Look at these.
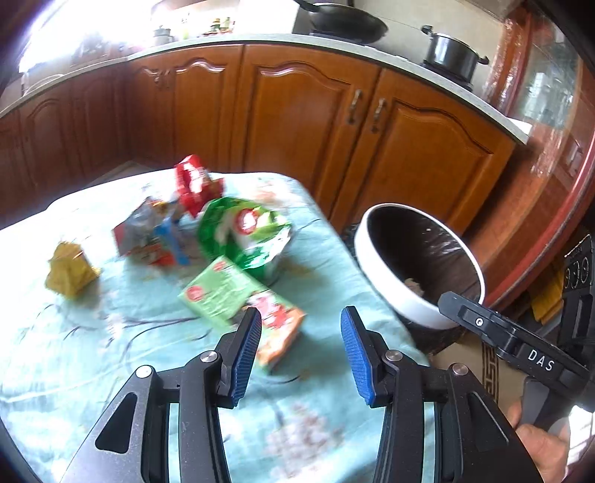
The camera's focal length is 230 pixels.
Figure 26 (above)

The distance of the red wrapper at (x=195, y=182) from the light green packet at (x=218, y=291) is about 120 millimeters.
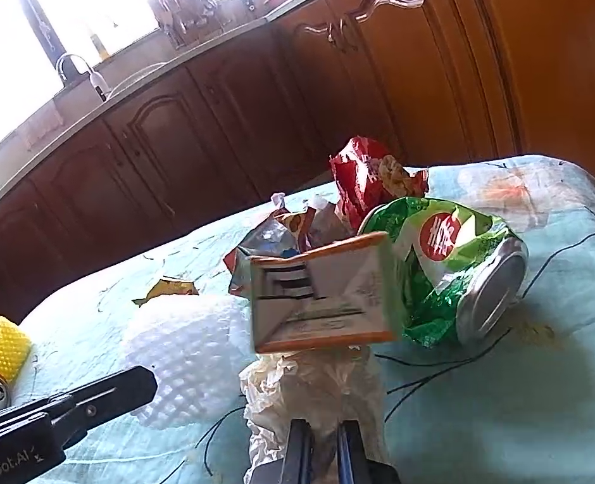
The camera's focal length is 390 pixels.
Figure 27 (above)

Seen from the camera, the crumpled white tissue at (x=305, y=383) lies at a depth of 112 millimeters.
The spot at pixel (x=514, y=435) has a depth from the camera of 118 millimeters.
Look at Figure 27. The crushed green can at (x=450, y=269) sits 172 millimeters from the camera.
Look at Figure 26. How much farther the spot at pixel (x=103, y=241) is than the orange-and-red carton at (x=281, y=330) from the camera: 49 millimeters.
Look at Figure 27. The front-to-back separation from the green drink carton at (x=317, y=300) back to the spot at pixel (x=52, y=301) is 458 millimeters.
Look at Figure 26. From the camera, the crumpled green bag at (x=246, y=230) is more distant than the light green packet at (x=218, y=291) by 50 millimeters.
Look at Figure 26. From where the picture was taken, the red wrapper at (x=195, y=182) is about 204 millimeters away.
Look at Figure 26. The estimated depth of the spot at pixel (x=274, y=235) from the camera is 198 millimeters.
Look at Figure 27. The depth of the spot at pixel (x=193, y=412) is 165 millimeters.
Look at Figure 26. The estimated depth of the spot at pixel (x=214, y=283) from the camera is 155 millimeters.
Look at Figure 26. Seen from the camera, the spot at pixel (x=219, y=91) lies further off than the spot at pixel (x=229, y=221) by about 441 millimeters.
